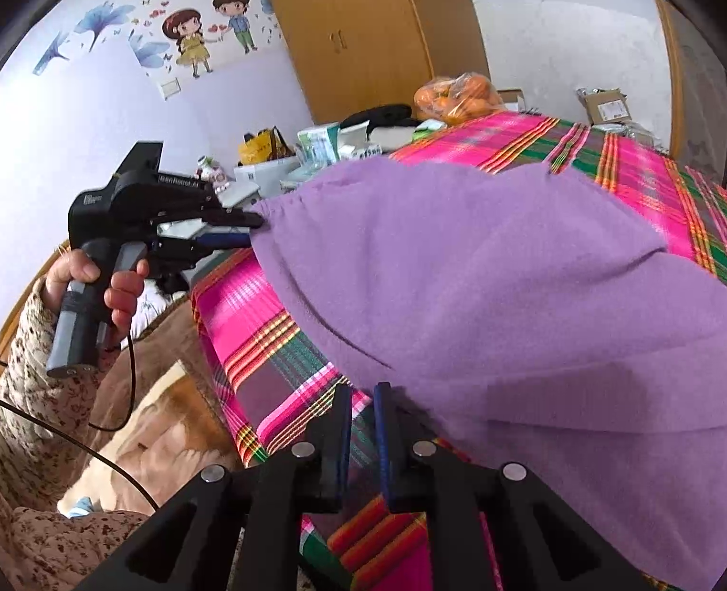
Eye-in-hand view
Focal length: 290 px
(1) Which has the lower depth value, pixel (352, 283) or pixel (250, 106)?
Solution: Pixel (352, 283).
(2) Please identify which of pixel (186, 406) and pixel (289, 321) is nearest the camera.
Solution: Pixel (289, 321).
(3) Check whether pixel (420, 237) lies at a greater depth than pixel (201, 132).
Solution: No.
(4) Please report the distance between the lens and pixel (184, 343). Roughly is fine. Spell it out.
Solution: Sixty-five centimetres.
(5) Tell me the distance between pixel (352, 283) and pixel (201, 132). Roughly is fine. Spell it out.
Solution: One hundred forty-one centimetres.
